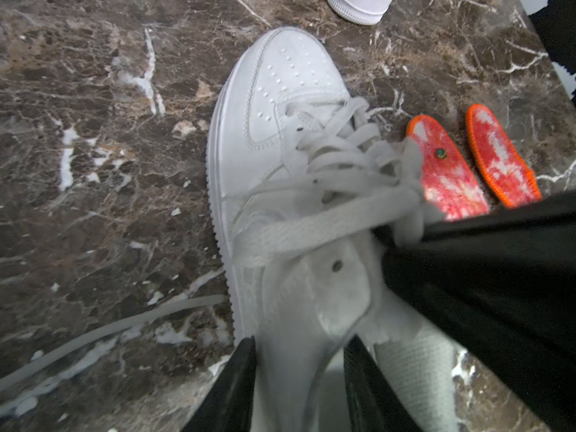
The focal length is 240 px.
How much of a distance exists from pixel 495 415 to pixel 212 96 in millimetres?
342

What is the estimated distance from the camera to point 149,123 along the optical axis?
173 mm

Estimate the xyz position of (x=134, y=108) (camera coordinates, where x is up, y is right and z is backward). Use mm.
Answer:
(71, -107, -172)

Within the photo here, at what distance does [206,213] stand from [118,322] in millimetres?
76

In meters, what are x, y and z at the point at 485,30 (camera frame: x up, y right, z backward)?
(0.270, 0.307, -0.356)

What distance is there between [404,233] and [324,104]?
0.330 ft

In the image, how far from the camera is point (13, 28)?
0.525ft

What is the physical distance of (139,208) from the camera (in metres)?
0.16

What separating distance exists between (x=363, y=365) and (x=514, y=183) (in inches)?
12.76

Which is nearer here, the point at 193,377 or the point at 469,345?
the point at 469,345

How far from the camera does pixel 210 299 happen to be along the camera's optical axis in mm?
160

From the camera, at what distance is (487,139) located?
0.28 m

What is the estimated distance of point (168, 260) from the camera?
0.16 metres

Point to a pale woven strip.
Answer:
[416,374]

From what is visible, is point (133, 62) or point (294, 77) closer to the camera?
point (294, 77)

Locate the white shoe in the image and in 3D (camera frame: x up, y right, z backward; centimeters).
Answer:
(275, 112), at (5.7, -0.7, -14.2)

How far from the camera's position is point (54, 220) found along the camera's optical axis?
0.475ft

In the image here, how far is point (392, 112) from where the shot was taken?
252mm

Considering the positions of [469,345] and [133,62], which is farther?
[133,62]
